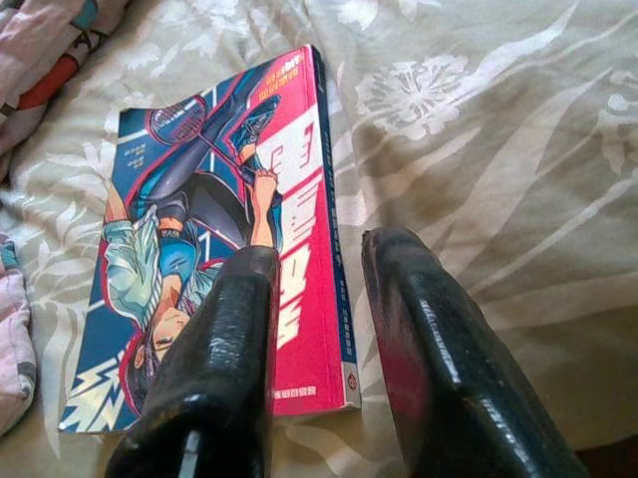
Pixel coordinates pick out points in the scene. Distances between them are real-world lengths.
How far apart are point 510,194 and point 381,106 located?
8.6 centimetres

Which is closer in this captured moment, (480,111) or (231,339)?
(231,339)

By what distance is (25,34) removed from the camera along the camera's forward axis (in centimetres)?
37.0

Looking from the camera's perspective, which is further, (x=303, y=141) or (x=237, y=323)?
(x=303, y=141)

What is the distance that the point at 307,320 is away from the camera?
17.7 centimetres

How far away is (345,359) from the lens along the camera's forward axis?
0.17 meters

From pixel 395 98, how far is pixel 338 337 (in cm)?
12.8

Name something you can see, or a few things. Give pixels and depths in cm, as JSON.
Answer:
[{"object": "book", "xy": [234, 233], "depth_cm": 21.4}]

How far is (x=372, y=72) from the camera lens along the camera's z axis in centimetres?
22.7

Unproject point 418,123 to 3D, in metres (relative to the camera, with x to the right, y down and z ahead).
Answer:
(0.050, -0.055, 0.196)

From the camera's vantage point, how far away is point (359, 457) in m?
0.17

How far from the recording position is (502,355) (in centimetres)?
6.1

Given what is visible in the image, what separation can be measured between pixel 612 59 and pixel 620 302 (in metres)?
0.10

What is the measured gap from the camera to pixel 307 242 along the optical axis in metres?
0.19

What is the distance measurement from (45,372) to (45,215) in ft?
0.44

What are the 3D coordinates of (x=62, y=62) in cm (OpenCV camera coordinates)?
(-25.0, -17.0, 39.1)

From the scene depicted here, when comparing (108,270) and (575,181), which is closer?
(575,181)

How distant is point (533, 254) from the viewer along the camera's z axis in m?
0.16
